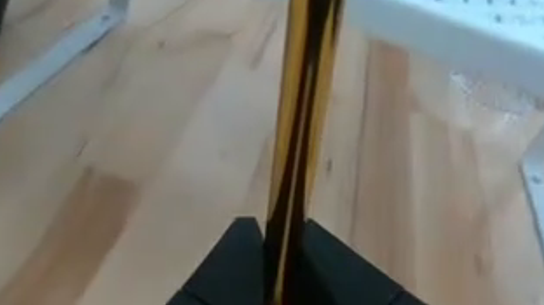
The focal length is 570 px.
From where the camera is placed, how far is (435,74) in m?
0.51

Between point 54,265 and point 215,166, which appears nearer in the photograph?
point 54,265

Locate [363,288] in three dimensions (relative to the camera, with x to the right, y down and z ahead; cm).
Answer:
(1.2, 1.8, 7.7)

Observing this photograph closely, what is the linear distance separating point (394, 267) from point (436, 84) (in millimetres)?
249

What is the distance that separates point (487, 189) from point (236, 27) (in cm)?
22.7

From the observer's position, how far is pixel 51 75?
0.33 m

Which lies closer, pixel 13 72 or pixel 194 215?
pixel 194 215

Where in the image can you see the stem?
(316, 58)

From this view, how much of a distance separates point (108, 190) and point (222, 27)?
22.6cm

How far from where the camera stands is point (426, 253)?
30.7cm

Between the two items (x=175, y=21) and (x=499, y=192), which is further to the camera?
(x=175, y=21)

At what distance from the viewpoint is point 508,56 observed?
15.7 centimetres

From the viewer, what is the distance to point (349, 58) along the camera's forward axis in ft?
1.58

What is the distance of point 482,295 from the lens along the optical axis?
11.59 inches

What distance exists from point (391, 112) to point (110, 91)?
20.7cm

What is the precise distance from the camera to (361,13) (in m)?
0.16

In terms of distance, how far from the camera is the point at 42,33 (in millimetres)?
363

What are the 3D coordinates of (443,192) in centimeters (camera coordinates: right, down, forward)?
(10.6, 2.5, 36.2)
